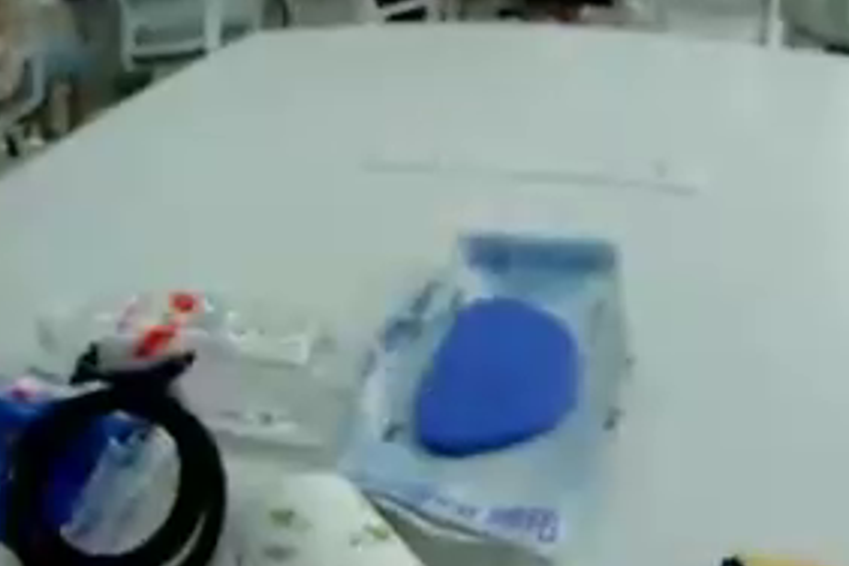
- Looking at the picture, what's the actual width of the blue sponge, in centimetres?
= 7.3
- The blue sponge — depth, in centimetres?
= 29.7
